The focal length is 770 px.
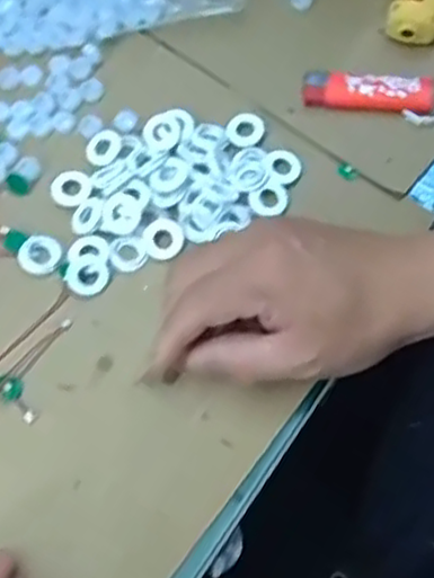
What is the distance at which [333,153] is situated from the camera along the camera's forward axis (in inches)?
18.11

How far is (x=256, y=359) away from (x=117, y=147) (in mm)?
172

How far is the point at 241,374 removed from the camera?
394 millimetres

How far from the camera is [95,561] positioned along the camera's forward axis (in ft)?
1.275

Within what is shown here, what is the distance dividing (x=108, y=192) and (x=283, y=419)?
6.61 inches

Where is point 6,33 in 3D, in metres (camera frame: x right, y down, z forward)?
(-0.138, -0.169, 0.513)

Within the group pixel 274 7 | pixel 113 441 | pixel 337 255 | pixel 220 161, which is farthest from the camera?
pixel 274 7

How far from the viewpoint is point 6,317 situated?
441mm

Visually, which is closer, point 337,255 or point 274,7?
point 337,255

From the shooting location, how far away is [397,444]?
0.537 m

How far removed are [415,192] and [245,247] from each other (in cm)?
14.3

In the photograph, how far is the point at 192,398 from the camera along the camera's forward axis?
0.419 metres

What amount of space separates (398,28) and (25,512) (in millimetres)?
359

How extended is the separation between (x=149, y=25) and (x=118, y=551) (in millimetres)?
327

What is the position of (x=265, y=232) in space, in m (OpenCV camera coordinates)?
(0.024, -0.027, 0.367)

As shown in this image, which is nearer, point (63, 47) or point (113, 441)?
point (113, 441)

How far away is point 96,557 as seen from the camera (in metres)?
0.390

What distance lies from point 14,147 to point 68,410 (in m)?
0.170

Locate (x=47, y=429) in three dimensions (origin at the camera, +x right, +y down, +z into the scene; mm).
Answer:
(-88, 74, 416)

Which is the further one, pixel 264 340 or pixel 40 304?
pixel 40 304

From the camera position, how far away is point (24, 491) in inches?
15.88

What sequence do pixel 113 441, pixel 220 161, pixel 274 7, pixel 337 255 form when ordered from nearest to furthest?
pixel 337 255
pixel 113 441
pixel 220 161
pixel 274 7

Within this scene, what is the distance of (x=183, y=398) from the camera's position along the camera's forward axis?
0.420 m
